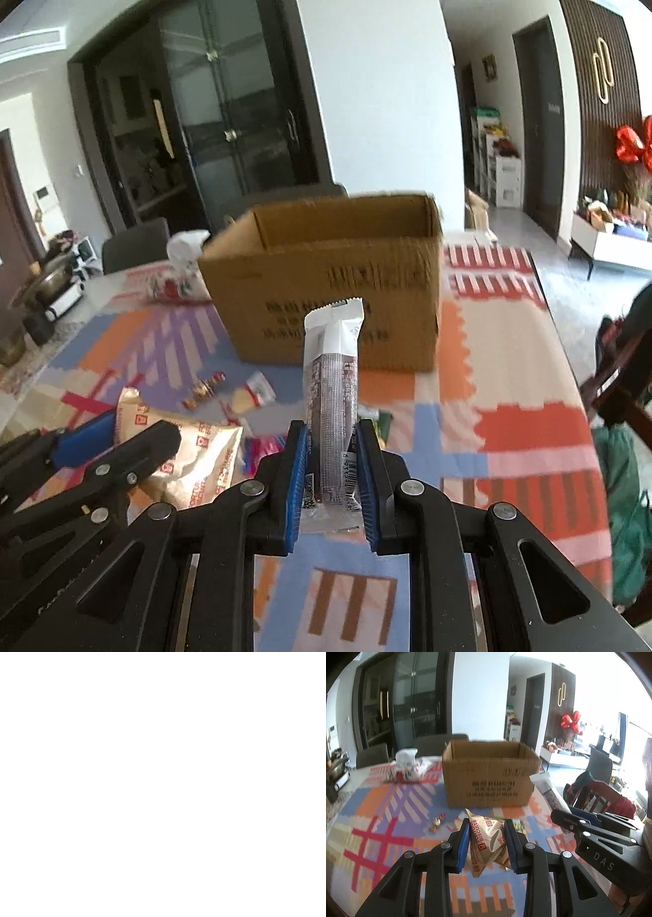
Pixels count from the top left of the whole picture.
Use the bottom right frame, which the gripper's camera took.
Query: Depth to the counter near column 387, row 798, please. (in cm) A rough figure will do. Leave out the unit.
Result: 34
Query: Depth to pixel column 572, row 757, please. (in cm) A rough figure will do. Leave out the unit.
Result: 208
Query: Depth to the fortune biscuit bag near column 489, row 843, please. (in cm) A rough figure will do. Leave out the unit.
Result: 10
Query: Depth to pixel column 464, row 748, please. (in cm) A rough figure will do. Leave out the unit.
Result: 37
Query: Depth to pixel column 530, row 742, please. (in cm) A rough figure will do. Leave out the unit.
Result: 296
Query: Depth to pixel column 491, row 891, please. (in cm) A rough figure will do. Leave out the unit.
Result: 17
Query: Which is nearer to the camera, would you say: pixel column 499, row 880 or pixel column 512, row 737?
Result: pixel column 499, row 880
